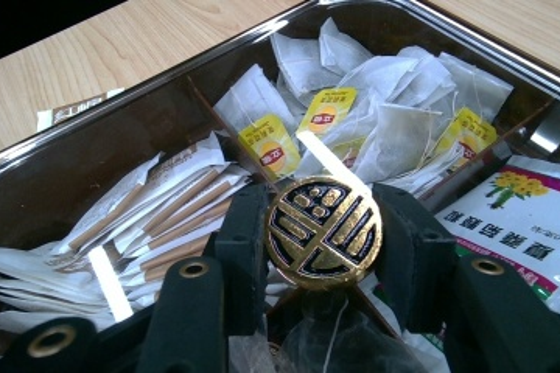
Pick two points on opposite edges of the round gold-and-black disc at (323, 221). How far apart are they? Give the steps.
Physical size ~ 3.0 cm
Endpoints: (323, 176), (323, 288)
Apparent size = 288 - 176 = 112 px
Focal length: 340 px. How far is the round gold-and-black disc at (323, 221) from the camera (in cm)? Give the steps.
Distance from the camera = focal length * physical size / apparent size = 340 * 3.0 / 112 = 9.1 cm
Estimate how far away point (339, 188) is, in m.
0.091
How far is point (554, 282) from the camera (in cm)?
11.0
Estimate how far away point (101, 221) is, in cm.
15.6
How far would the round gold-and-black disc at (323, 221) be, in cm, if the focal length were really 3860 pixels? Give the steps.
Distance from the camera = focal length * physical size / apparent size = 3860 * 3.0 / 112 = 103.4 cm
